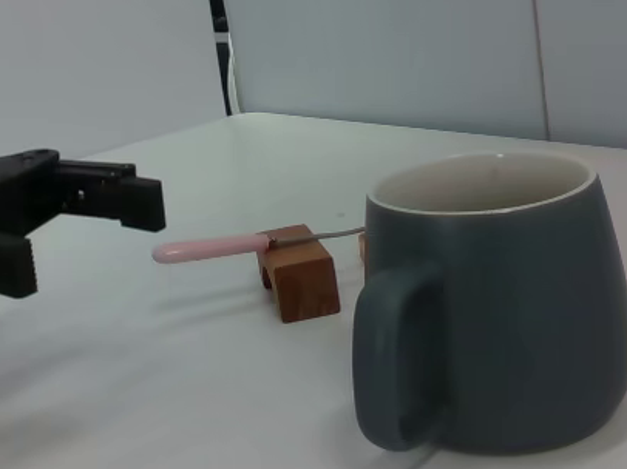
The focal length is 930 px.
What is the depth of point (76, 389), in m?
0.429
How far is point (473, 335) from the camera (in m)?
0.306
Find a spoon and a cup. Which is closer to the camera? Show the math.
Spoon: pixel (235, 241), depth ≈ 47.7 cm
Cup: pixel (498, 303), depth ≈ 30.2 cm
Compare the depths: 30.2 < 47.7
Closer to the camera: cup
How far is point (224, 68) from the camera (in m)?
1.061
